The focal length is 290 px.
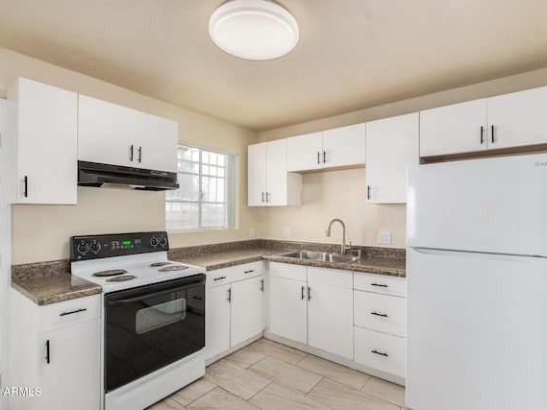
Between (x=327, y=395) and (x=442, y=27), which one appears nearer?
(x=442, y=27)

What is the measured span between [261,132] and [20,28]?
259 centimetres

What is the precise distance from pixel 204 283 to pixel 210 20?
6.10 feet

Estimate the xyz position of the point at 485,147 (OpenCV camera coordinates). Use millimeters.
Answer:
(1562, -424, 2123)

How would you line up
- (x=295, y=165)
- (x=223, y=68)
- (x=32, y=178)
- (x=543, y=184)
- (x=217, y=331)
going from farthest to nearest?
(x=295, y=165) → (x=217, y=331) → (x=223, y=68) → (x=32, y=178) → (x=543, y=184)

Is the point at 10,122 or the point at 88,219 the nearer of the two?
the point at 10,122

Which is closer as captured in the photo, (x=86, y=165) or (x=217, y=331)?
(x=86, y=165)

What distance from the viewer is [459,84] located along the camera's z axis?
2.45m

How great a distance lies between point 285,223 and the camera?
3734 mm

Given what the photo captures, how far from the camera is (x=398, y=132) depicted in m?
2.54

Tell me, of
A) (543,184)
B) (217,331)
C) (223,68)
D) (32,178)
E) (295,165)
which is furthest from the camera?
(295,165)

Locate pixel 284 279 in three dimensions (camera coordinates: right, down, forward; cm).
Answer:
(11, 76, 298)

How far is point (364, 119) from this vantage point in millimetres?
3082

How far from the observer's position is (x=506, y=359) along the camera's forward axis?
5.42 ft

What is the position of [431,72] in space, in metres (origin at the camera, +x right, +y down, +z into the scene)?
(1.23, -1.03, 2.26)

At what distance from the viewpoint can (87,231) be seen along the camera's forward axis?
2.37m

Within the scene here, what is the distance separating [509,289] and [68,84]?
10.8ft

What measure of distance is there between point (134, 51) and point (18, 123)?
84 cm

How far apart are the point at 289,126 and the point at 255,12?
2.30 meters

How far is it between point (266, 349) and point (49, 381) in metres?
1.77

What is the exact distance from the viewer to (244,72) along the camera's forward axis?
7.50ft

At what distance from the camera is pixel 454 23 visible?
166 centimetres

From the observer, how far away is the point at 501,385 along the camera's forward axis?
166 centimetres
